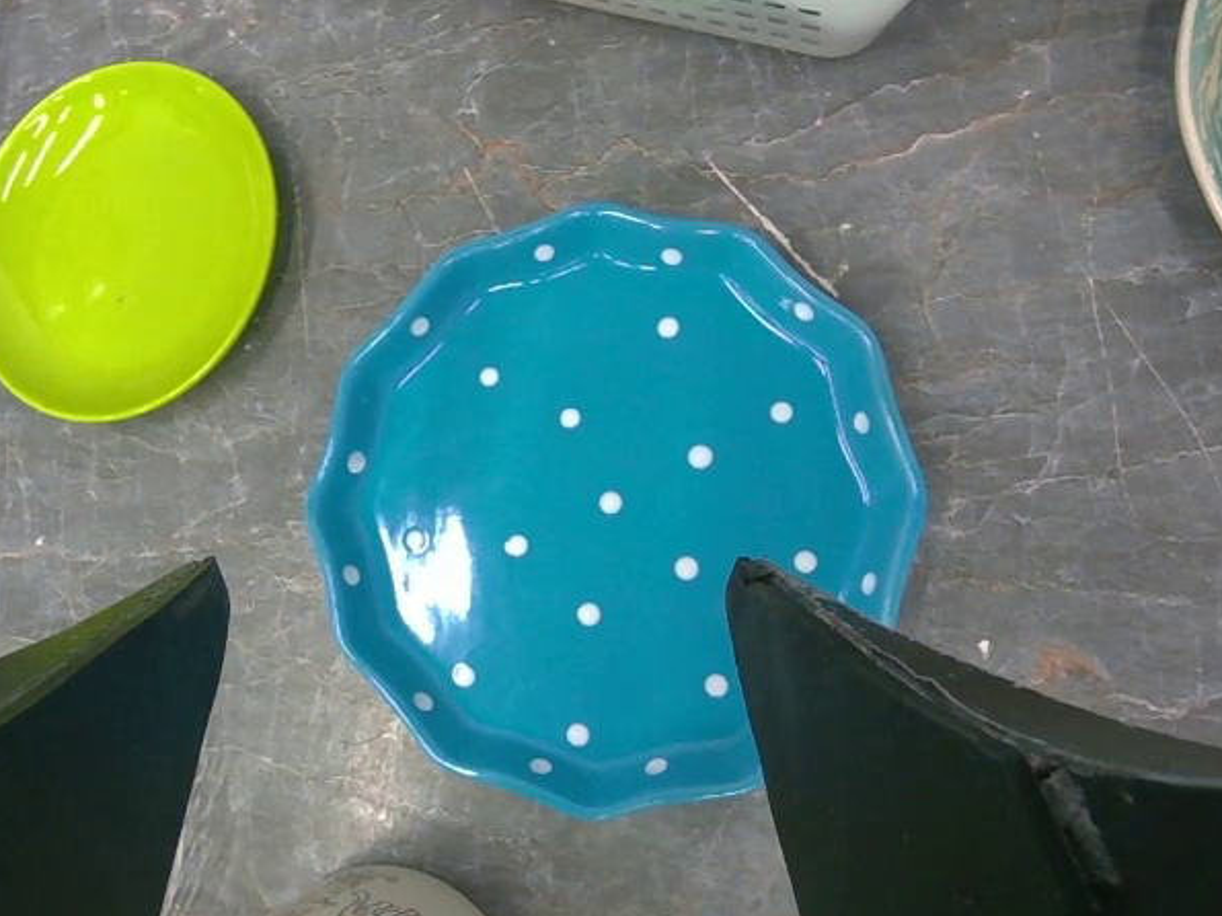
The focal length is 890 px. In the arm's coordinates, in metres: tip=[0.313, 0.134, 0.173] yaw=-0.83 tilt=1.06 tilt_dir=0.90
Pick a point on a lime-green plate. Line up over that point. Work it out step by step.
Lime-green plate: at (122, 214)
Spot straight below the gripper: (604, 595)
Offset right in the picture ≈ -0.200 m
Offset up in the picture ≈ 0.159 m
Picture right, in the arm's axes = (cos(yaw), sin(yaw)) = (cos(-0.83), sin(-0.83)) = (0.675, -0.738)
Picture up, in the arm's axes = (-sin(yaw), cos(yaw)) = (0.738, 0.675)
Move = offset right × picture right + offset up × picture up = -0.200 × (0.675, -0.738) + 0.159 × (0.738, 0.675) = (-0.018, 0.255) m
Goal = tip + move = (0.313, 0.134) + (-0.018, 0.255) = (0.295, 0.389) m
Distance to move = √((-0.018)² + 0.255²) = 0.256 m
Lined up before the move (within 0.02 m)? 0.256 ≥ 0.02, so no
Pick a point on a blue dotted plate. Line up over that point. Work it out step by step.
Blue dotted plate: at (619, 424)
Spot straight below the gripper: (604, 595)
Offset right in the picture ≈ 0.006 m
Offset up in the picture ≈ 0.057 m
Picture right, in the arm's axes = (cos(yaw), sin(yaw)) = (cos(-0.83), sin(-0.83)) = (0.675, -0.738)
Picture up, in the arm's axes = (-sin(yaw), cos(yaw)) = (0.738, 0.675)
Move = offset right × picture right + offset up × picture up = 0.006 × (0.675, -0.738) + 0.057 × (0.738, 0.675) = (0.046, 0.034) m
Goal = tip + move = (0.313, 0.134) + (0.046, 0.034) = (0.359, 0.168) m
Distance to move = √(0.046² + 0.034²) = 0.057 m
Lined up before the move (within 0.02 m)? 0.057 ≥ 0.02, so no
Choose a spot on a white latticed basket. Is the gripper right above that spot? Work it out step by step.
White latticed basket: at (843, 23)
Spot straight below the gripper: (604, 595)
Offset right in the picture ≈ 0.080 m
Offset up in the picture ≈ 0.168 m
Picture right, in the arm's axes = (cos(yaw), sin(yaw)) = (cos(-0.83), sin(-0.83)) = (0.675, -0.738)
Picture up, in the arm's axes = (-sin(yaw), cos(yaw)) = (0.738, 0.675)
Move = offset right × picture right + offset up × picture up = 0.080 × (0.675, -0.738) + 0.168 × (0.738, 0.675) = (0.178, 0.054) m
Goal = tip + move = (0.313, 0.134) + (0.178, 0.054) = (0.491, 0.188) m
Distance to move = √(0.178² + 0.054²) = 0.186 m
Lined up (within 0.02 m)? 0.186 ≥ 0.02, so no
